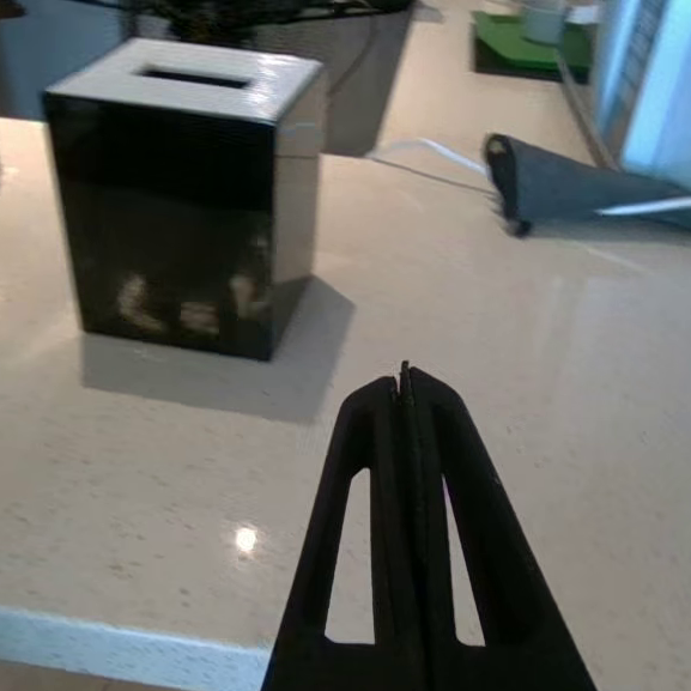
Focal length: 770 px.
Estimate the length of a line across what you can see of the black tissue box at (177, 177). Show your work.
True size ≈ 17.7 cm
Edges: (163, 343), (189, 44)
Size in the image = sqrt((189 - 163)^2 + (343 - 44)^2) = 300 px
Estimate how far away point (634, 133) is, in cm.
63.8
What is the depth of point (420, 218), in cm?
64.1
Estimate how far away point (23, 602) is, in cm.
32.2
